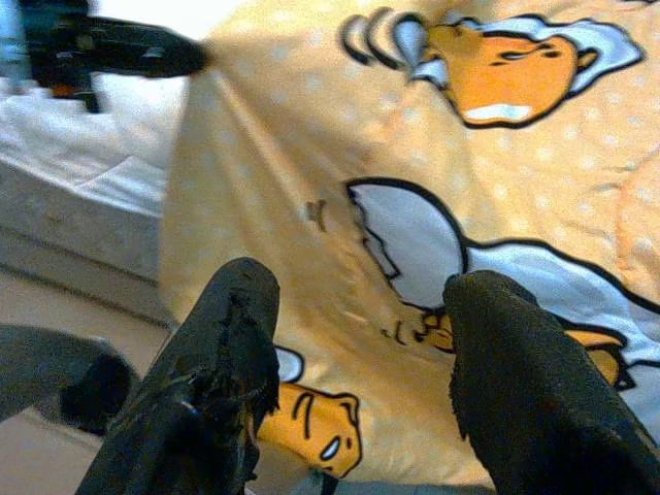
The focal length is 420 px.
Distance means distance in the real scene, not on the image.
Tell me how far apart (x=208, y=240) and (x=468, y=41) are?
287mm

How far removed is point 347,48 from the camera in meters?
0.27

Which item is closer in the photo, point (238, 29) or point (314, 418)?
point (238, 29)

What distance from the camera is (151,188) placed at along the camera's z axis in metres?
0.44

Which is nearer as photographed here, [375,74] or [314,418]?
[375,74]

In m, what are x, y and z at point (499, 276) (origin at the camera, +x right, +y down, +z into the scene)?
(0.038, 0.007, 0.093)

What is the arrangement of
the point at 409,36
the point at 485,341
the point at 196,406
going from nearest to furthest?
the point at 196,406
the point at 485,341
the point at 409,36

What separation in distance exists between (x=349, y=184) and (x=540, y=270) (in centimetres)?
14.6

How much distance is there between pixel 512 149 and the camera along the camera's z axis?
11.86 inches

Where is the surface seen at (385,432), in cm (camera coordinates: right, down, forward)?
(6.2, 20.3, 45.4)

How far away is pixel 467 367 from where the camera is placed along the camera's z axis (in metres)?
0.09

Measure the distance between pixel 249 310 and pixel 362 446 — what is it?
416 millimetres

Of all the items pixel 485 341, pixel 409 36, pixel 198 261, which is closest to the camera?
pixel 485 341

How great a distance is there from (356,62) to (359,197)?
92mm

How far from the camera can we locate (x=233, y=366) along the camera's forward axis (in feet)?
0.22

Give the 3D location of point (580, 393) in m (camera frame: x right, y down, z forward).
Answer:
(0.036, 0.021, 0.060)

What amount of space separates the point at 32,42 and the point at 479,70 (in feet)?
1.00

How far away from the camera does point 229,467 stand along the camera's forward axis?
2.57 inches

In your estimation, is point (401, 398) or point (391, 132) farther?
point (401, 398)

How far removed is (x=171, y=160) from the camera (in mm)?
349

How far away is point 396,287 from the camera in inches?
13.70

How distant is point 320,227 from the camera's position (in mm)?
347

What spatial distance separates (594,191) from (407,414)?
29.5 cm
